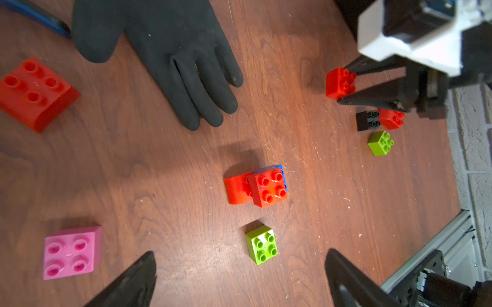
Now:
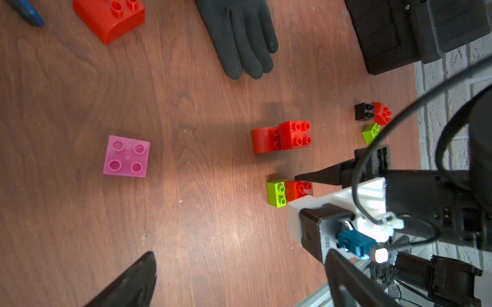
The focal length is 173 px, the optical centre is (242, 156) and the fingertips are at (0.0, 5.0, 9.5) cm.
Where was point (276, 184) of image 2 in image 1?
[252, 239]
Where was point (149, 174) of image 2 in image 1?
[104, 258]
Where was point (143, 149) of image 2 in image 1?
[87, 242]
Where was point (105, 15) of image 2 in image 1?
[26, 106]
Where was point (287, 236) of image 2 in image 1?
[280, 285]
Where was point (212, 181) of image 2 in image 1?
[180, 246]
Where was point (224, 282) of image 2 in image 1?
out of view
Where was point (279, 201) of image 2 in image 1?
[258, 258]
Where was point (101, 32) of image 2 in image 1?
[28, 123]
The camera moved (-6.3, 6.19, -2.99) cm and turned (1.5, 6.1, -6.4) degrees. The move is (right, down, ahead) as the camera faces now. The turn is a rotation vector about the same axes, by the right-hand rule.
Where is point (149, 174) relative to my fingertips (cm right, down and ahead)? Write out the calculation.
In image 1: (104, 258)
Lens distortion: small
Corrected for the turn = (104, 258) rotated by (-1.5, -6.1, 6.4) degrees = (56, 256)
Parallax in x = 56 - 149 = -93 px
Pixels from centre = 56 - 242 = -186 px
Depth = (focal length · move right - pixels from centre · move ahead) / parallax = (173 · (-6.3) - (-186) · (-2.99)) / (-93) = (-1089.9 - 556.14) / (-93) = -1646.04 / (-93) = 17.7 cm
Right of the camera ≈ -9.6 cm
Down from the camera ≈ 1.7 cm
From the fingertips = (right, down, depth) - fingertips = (-9.6, 1.7, 17.7) - (0.0, 5.0, 9.5) = (-9.6, -3.3, 8.2) cm
If I closed now, would that point be between the fingertips? no
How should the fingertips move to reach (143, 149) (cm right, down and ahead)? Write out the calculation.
In image 1: (87, 242)
Lens distortion: small
Corrected for the turn = (87, 242) rotated by (-1.5, -6.1, 6.4) degrees = (37, 237)
Parallax in x = 37 - 143 = -106 px
Pixels from centre = 37 - 242 = -205 px
Depth = (focal length · move right - pixels from centre · move ahead) / parallax = (173 · (-6.3) - (-205) · (-2.99)) / (-106) = (-1089.9 - 612.95) / (-106) = -1702.85 / (-106) = 16.1 cm
Right of the camera = (x - centre x) · depth / focal length = (143 - 242) · 16.1 / 173 = -9.2 cm
Down from the camera = (y - centre y) · depth / focal length = (149 - 156) · 16.1 / 173 = -0.7 cm
From the fingertips = (right, down, depth) - fingertips = (-9.2, -0.7, 16.1) - (0.0, 5.0, 9.5) = (-9.2, -5.7, 6.6) cm
If I closed now, would that point be between the fingertips? no
